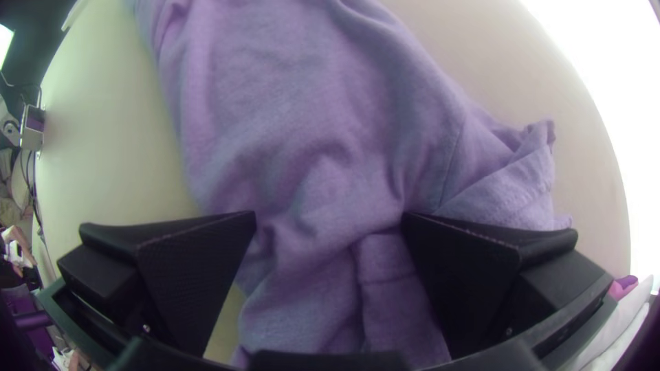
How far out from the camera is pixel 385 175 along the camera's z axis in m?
0.10

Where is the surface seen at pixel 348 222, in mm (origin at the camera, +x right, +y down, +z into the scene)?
(7, 27, 94)

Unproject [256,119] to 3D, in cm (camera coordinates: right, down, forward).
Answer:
(-3.6, -1.8, 10.9)

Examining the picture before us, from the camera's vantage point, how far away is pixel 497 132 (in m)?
0.10

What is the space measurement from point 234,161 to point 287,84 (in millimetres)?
46

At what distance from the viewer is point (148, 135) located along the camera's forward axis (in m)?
0.14

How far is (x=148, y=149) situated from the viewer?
13.8 cm

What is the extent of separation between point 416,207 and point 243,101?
9.9 cm

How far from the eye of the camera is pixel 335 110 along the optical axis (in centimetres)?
10.8

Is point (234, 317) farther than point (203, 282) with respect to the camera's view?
Yes

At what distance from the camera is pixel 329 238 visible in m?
0.09

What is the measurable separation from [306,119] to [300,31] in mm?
57

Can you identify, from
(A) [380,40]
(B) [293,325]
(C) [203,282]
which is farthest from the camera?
(A) [380,40]

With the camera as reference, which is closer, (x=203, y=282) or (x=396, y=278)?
(x=203, y=282)

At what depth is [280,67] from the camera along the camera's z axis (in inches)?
4.56

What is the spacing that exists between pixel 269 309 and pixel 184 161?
87mm

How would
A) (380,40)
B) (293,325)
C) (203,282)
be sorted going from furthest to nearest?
(380,40)
(293,325)
(203,282)

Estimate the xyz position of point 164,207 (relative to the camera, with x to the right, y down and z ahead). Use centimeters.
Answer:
(-11.4, 3.4, 13.1)

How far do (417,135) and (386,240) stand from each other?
49 millimetres

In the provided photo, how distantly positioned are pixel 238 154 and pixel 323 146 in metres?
0.04

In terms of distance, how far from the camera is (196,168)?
10.8 centimetres

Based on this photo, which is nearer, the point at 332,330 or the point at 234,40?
the point at 332,330

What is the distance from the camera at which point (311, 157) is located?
104 mm
